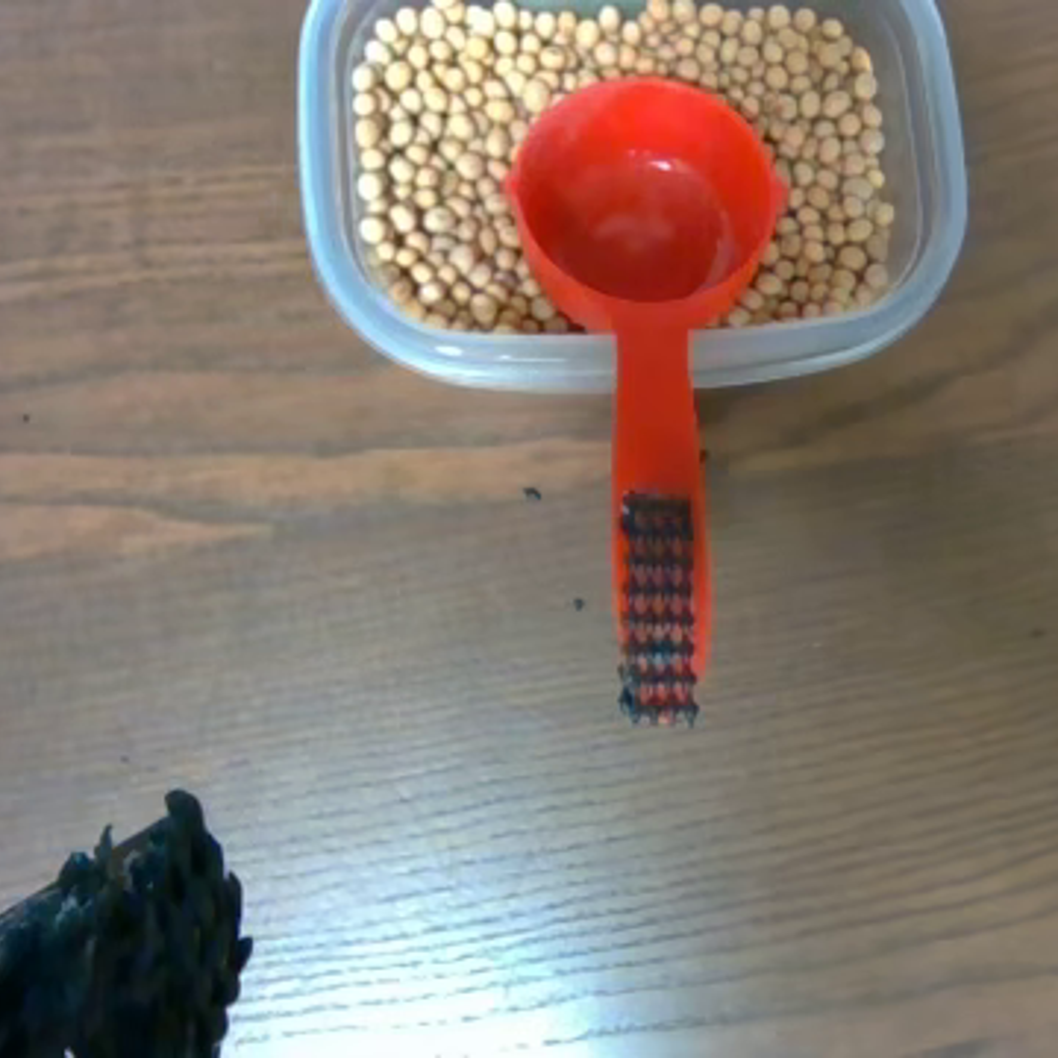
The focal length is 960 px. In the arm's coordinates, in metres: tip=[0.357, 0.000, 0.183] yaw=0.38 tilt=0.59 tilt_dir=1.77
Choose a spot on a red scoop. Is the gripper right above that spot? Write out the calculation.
Red scoop: at (645, 216)
Where the gripper would land: (598, 739)
Error right in the image: about 0.007 m
Error up in the image: about 0.132 m
Image right, in the arm's axes = (cos(yaw), sin(yaw)) = (cos(0.38), sin(0.38)) = (0.929, 0.371)
Image up, in the arm's axes = (-sin(yaw), cos(yaw)) = (-0.371, 0.929)
Move = error right * image right + error up * image up = 0.007 * (0.929, 0.371) + 0.132 * (-0.371, 0.929) = (-0.042, 0.125) m
New position = tip + move = (0.357, 0.000) + (-0.042, 0.125) = (0.315, 0.125) m
Distance to move = sqrt((-0.042)^2 + 0.125^2) = 0.132 m
Lined up (within 0.02 m)? 0.132 >= 0.02, so no
